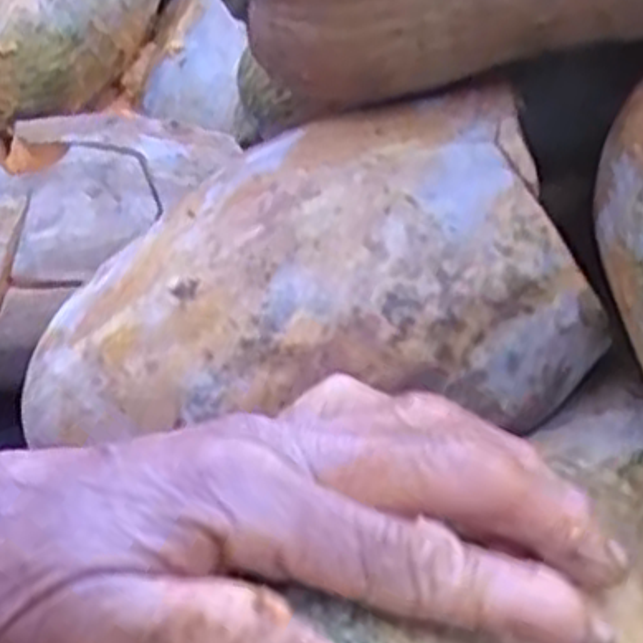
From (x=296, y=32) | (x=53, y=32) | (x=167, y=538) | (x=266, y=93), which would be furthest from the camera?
(x=53, y=32)

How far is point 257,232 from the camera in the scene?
0.38 m

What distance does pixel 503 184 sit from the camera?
1.250 feet

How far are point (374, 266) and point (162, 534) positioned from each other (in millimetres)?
157

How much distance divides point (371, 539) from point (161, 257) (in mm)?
186

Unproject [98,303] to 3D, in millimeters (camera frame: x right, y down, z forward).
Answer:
(-84, -7, 402)

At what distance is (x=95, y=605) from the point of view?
226 millimetres

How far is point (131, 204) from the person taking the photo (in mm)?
489

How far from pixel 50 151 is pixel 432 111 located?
0.21 meters

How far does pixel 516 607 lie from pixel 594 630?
0.02 meters

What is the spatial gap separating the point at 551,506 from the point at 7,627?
0.428ft

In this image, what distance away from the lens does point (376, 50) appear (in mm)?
369

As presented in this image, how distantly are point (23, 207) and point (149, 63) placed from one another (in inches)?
7.19

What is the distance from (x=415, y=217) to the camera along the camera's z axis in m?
0.37

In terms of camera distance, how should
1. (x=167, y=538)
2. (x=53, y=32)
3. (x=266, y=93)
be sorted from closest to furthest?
(x=167, y=538)
(x=266, y=93)
(x=53, y=32)

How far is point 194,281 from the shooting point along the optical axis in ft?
1.25

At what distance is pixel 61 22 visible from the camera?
1.797ft

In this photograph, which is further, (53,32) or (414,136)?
(53,32)

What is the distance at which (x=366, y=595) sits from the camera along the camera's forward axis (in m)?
0.24

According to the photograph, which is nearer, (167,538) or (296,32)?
(167,538)

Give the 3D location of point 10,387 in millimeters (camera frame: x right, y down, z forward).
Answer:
(-142, 30, 483)

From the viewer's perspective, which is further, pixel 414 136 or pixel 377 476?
pixel 414 136

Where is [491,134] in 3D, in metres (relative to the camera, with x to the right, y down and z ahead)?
(0.060, -0.066, 0.389)
